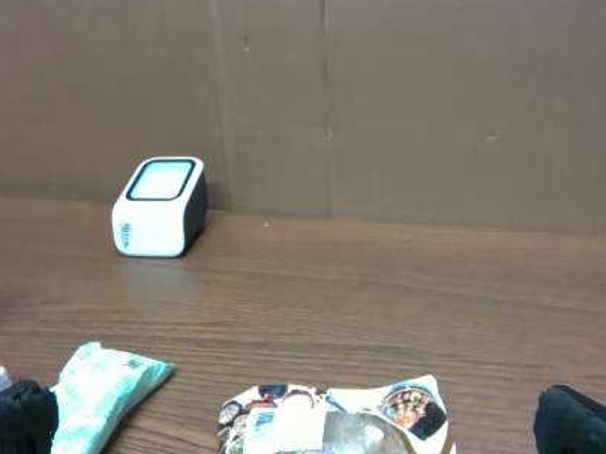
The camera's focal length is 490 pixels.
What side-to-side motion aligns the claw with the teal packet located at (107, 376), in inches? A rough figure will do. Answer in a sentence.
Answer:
The off-center distance of the teal packet located at (107, 376) from the gripper centerline is 6 inches left.
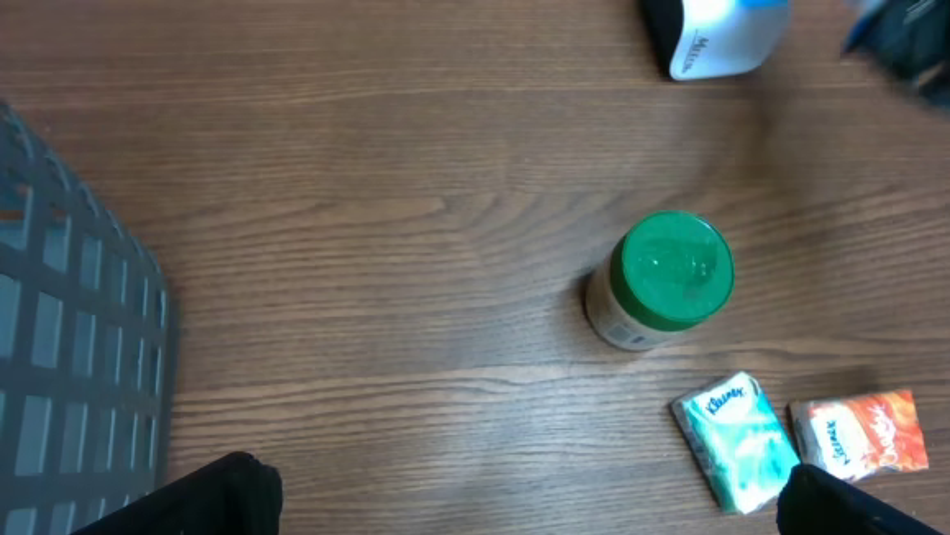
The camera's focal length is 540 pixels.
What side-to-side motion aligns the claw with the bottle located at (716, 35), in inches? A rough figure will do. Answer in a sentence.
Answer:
The off-center distance of the bottle located at (716, 35) from the gripper centerline is 6 inches right.
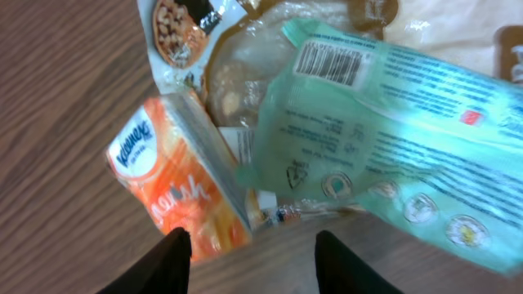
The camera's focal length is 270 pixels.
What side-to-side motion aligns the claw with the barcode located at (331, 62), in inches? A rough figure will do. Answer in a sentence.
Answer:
The off-center distance of the barcode located at (331, 62) from the gripper centerline is 1 inch right.
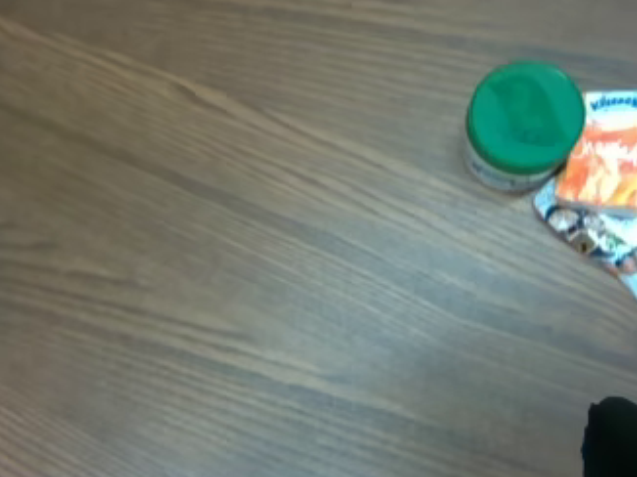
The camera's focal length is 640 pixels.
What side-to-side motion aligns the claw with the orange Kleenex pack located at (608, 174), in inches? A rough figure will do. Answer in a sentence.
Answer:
The off-center distance of the orange Kleenex pack located at (608, 174) from the gripper centerline is 8 inches right.
